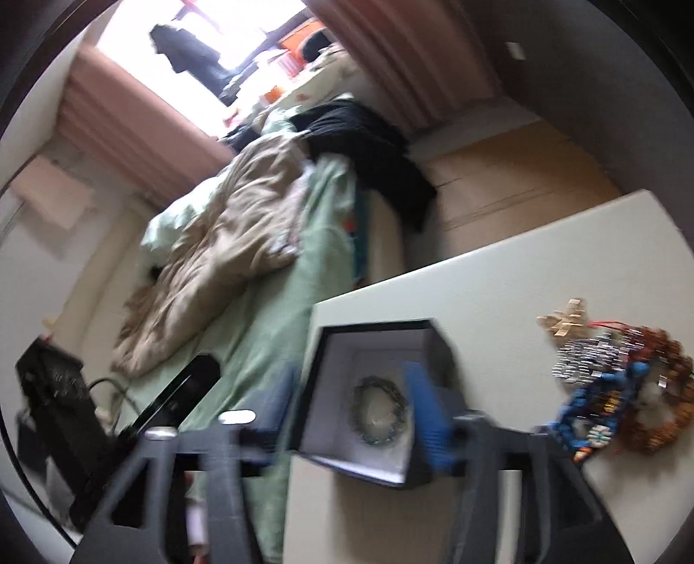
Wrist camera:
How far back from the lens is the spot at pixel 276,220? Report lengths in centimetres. Roughly 51.8 centimetres
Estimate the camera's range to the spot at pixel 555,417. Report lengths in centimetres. Roughly 13.0 centimetres
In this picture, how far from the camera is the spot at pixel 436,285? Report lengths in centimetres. Roughly 24.9 centimetres
